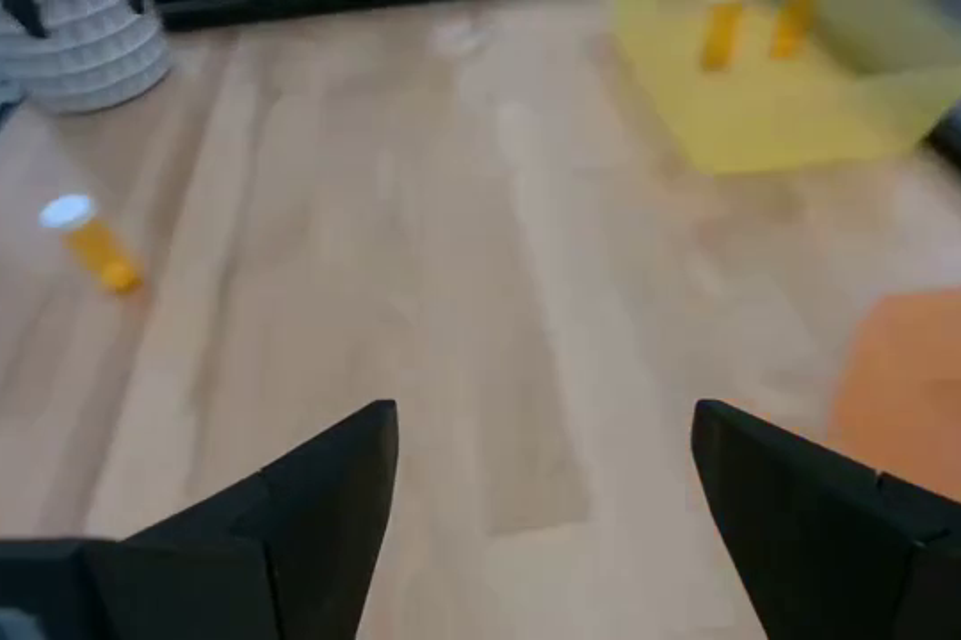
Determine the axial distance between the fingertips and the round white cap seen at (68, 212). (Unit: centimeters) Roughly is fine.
The round white cap seen at (68, 212): 23 cm.

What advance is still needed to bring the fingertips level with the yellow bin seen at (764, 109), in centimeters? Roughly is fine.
About 29 cm, forward only.

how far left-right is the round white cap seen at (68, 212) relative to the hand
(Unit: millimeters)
It's 247 mm left.

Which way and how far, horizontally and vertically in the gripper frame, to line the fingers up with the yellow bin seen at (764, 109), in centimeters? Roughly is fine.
Move the gripper 16 cm right and 6 cm up.

